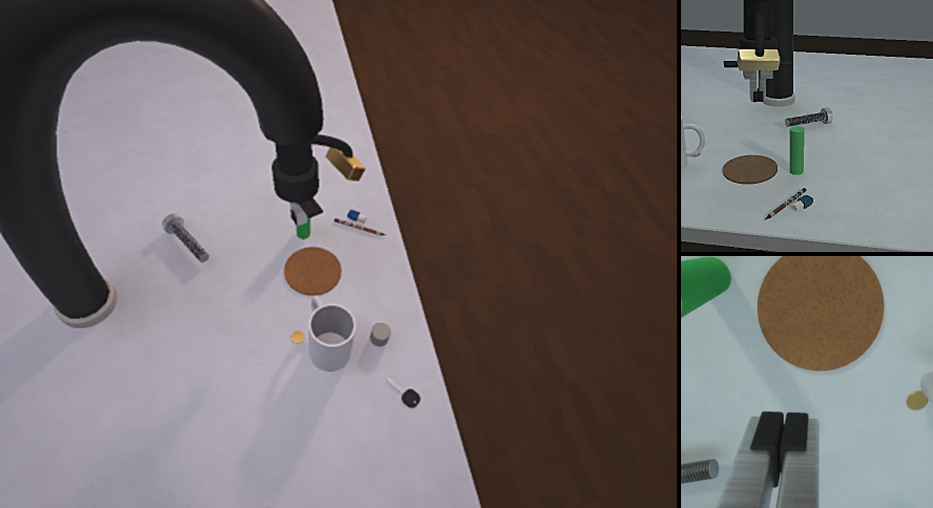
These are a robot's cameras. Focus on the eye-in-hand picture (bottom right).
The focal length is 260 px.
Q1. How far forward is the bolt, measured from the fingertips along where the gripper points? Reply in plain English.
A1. Estimated 3.9 in.

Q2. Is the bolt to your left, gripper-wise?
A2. Yes.

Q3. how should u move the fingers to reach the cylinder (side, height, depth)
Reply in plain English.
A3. 2.0 in to the left, 1.8 in up and 2.0 in forward.

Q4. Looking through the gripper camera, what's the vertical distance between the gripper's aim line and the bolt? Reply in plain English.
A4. Nudge it 5.4 in down.

